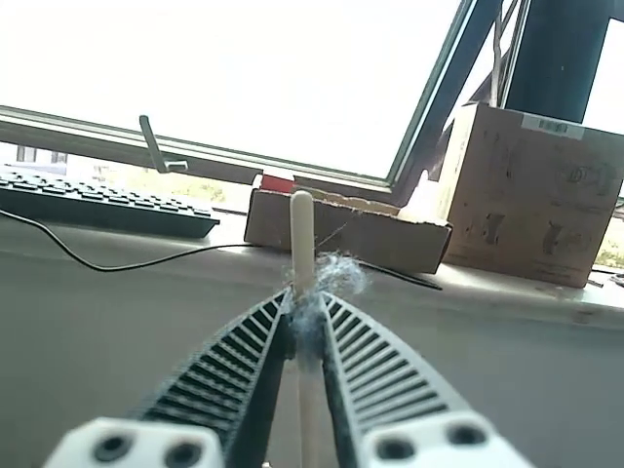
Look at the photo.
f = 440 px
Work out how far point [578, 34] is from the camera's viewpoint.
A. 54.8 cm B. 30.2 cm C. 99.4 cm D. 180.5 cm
A. 54.8 cm
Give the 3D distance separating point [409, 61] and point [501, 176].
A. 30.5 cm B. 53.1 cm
A. 30.5 cm
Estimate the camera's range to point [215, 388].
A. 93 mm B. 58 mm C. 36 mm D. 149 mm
A. 93 mm
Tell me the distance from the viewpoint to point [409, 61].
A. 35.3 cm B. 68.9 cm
B. 68.9 cm
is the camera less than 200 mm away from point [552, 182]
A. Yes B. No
B. No
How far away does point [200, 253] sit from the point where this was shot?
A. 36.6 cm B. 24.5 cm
A. 36.6 cm
